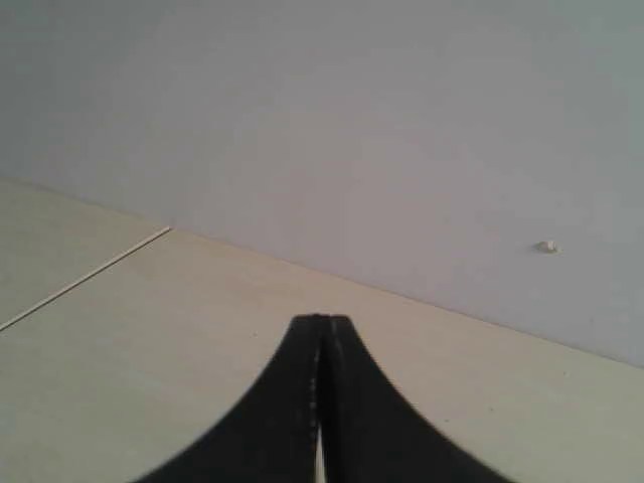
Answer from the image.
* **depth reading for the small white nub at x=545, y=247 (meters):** 0.575
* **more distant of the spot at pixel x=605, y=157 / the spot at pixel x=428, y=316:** spot at pixel x=428, y=316
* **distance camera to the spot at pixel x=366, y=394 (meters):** 0.081
